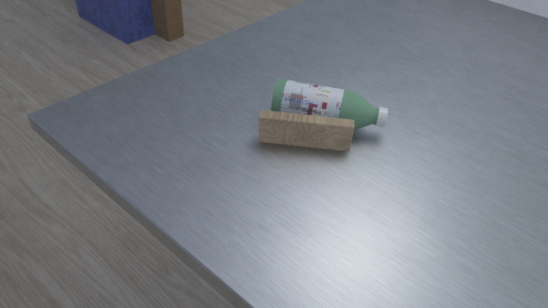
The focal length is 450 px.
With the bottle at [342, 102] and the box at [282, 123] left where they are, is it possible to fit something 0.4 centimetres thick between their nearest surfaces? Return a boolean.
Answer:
True
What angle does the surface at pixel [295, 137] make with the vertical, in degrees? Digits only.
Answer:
0
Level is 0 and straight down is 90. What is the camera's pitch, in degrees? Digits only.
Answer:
40
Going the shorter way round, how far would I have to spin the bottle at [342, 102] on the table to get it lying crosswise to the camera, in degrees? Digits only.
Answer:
14
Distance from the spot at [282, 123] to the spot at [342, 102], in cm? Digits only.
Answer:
9.6
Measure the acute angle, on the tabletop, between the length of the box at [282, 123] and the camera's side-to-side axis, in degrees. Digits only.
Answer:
6
